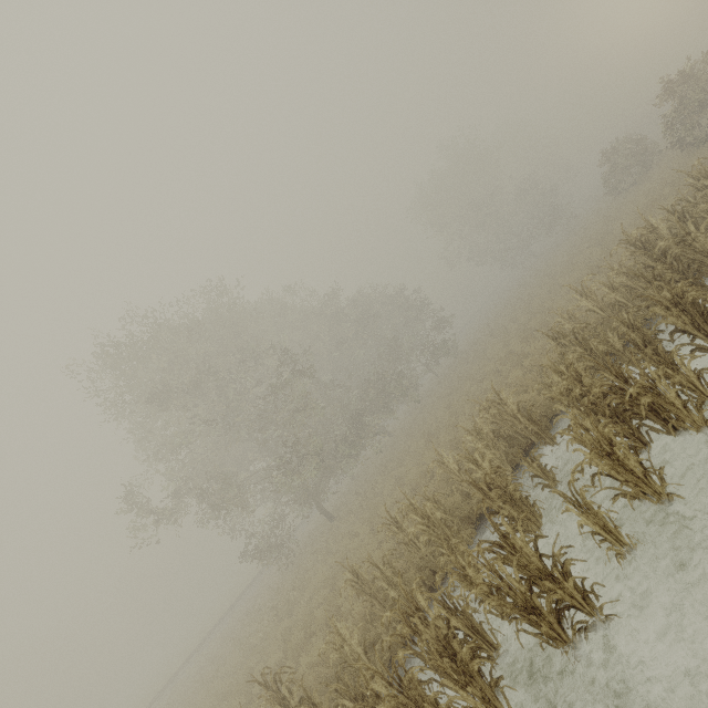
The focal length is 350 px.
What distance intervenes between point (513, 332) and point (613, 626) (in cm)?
1787

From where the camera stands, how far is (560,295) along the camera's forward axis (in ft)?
61.9

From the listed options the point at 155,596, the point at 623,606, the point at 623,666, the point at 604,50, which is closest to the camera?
the point at 623,666

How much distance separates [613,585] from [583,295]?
7482mm

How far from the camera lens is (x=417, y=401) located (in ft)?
84.4

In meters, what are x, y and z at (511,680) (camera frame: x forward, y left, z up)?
(5.17, -2.30, -4.77)

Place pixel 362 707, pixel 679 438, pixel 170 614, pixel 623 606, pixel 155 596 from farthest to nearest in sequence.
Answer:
pixel 155 596 > pixel 170 614 > pixel 679 438 > pixel 362 707 > pixel 623 606

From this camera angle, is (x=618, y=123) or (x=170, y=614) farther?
(x=618, y=123)

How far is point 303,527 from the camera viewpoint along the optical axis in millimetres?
33656

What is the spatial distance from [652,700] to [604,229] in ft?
80.4

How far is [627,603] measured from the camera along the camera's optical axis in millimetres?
4703

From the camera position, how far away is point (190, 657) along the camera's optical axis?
27.2 metres

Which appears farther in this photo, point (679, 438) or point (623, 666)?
point (679, 438)

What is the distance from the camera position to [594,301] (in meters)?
9.83

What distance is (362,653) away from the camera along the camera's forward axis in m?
6.70

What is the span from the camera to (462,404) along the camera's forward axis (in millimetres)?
16672

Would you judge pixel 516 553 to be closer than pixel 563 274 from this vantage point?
Yes

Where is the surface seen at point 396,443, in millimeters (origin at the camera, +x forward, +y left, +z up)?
(25766, -3100, -6482)

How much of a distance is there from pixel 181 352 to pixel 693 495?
808 inches
